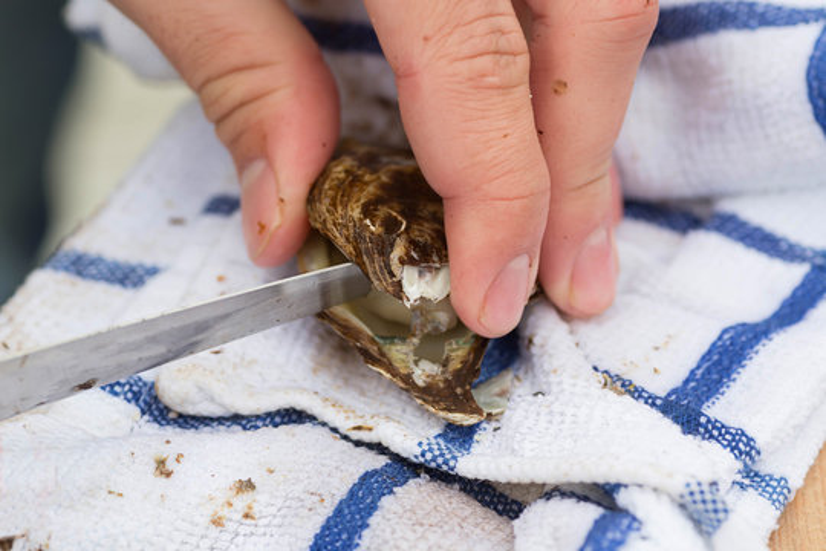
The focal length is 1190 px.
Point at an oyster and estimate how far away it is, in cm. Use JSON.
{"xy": [403, 279], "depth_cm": 21.9}
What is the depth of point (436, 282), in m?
0.225
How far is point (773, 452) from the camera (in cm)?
21.8
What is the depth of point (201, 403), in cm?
22.5
